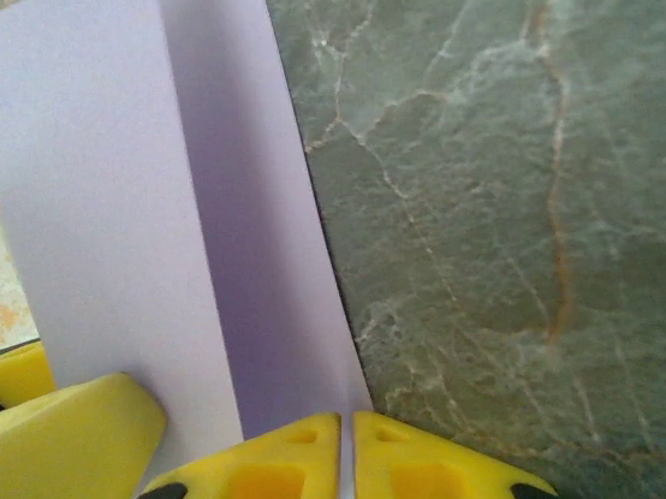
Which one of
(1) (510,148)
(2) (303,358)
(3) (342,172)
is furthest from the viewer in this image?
(2) (303,358)

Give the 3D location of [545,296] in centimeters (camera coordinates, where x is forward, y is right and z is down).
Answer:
(5.4, 2.5, 0.6)

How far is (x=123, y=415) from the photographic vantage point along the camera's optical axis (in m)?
0.085

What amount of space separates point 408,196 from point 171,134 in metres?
0.043

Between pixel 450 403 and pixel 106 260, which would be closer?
pixel 450 403

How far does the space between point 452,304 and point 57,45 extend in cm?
8.4

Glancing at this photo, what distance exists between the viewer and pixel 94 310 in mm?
97

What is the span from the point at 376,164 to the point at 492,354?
31 mm

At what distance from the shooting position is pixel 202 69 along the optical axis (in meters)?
0.095

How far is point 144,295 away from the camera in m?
0.090

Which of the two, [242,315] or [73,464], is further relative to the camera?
[242,315]

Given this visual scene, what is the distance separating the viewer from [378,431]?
80mm

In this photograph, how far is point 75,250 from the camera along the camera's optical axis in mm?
96

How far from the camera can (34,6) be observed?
89 mm

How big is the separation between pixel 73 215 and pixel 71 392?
3.4 cm

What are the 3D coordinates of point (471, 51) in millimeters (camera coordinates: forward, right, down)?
(53, 16, -22)

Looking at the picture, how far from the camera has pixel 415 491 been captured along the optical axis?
0.071 metres

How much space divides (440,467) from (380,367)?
19 mm

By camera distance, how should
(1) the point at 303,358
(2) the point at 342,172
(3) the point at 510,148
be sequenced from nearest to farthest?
(3) the point at 510,148
(2) the point at 342,172
(1) the point at 303,358

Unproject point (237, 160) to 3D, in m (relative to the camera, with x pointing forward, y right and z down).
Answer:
(0.094, -0.019, -0.018)

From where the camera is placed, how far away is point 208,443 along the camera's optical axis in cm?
9.2

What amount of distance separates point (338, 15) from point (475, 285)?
0.137 feet
